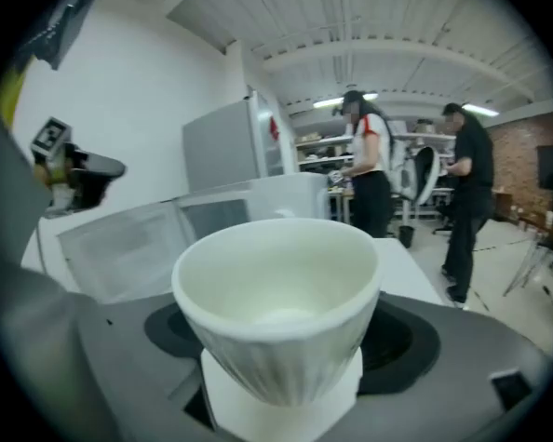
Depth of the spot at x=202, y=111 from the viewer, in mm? 970 mm.
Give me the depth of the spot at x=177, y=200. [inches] 15.3 in, roughly.
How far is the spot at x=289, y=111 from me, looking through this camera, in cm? Somewhere near 295.6 cm.
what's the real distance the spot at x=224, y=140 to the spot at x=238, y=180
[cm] The distance is about 23.4 cm.
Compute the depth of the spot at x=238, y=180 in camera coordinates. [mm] It's about 733 mm away.
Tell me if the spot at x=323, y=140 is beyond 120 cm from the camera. Yes.
